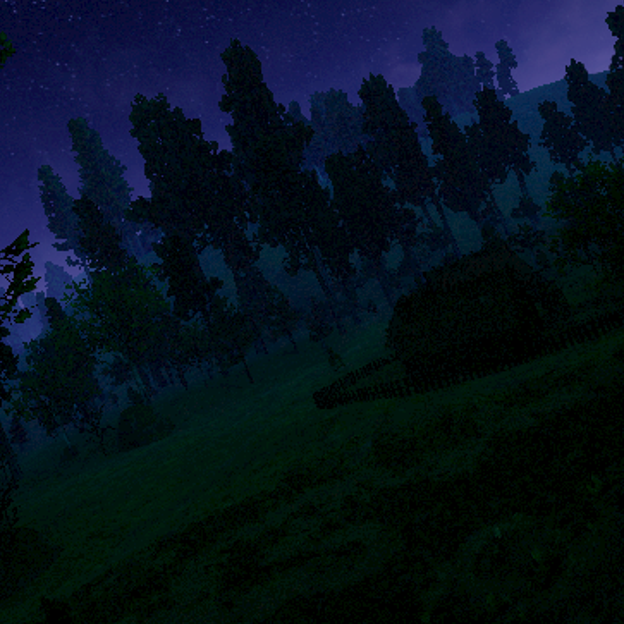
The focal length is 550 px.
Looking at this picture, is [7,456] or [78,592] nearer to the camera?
[78,592]

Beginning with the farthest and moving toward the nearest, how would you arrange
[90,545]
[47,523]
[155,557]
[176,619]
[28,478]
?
1. [28,478]
2. [47,523]
3. [90,545]
4. [155,557]
5. [176,619]

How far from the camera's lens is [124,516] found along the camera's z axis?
46.4 metres

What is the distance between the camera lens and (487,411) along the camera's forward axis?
35.7 m

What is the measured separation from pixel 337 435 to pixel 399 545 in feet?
63.7

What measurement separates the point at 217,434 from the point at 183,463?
9017 millimetres

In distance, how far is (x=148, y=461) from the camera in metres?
63.3

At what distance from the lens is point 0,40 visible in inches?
559

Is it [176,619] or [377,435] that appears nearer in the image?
[176,619]

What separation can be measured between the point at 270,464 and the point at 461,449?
1562 centimetres

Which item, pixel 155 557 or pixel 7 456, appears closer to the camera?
pixel 155 557

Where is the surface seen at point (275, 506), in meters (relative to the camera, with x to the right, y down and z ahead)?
(-2.02, 11.11, 34.19)

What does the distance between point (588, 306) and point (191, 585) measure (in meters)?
48.8

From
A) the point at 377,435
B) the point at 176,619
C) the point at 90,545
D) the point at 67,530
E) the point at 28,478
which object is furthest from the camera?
the point at 28,478

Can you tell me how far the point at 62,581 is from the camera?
125 feet

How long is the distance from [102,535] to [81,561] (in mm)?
3634

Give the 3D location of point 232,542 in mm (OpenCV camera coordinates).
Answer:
(-4100, 11935, 31238)

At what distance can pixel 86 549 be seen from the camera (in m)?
42.0

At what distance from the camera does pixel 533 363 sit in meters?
41.4

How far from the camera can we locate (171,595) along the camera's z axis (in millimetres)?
27735

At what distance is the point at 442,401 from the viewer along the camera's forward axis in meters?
40.3

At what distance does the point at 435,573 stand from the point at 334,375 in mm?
55985

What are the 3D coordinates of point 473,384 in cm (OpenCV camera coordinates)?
(1203, 512, 4158)
